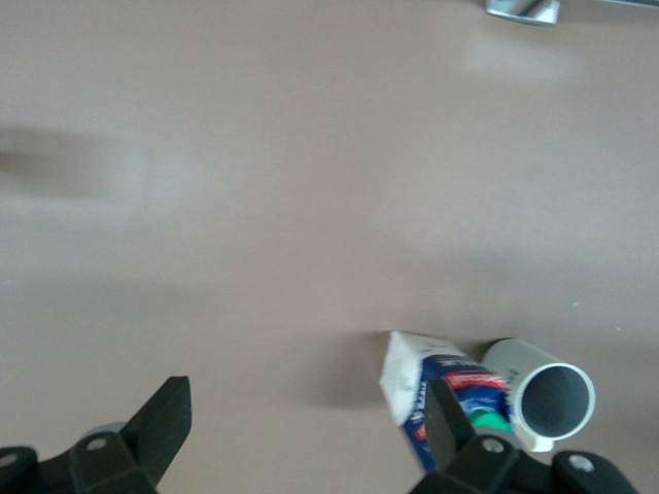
> Going 20 centimetres along the direction the fingers point: short of the cup still? Format: JSON
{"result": true}
> teleop check: sideways distance from claw to the cup, in centimetres? Format: JSON Count right as positive.
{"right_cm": 26.8}
